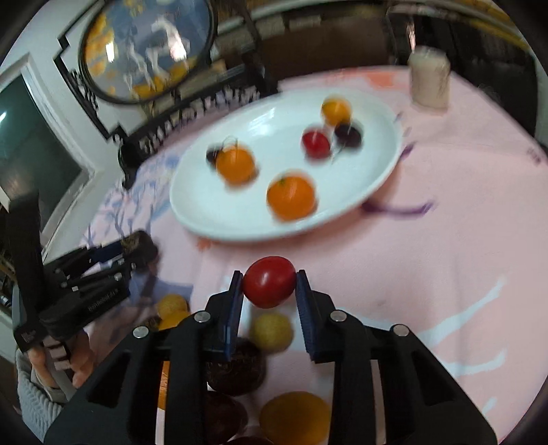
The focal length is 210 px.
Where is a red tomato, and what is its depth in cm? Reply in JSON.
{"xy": [270, 281], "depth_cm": 11.2}
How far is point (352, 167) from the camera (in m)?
0.183
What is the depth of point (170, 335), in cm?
6.7
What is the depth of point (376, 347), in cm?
6.3
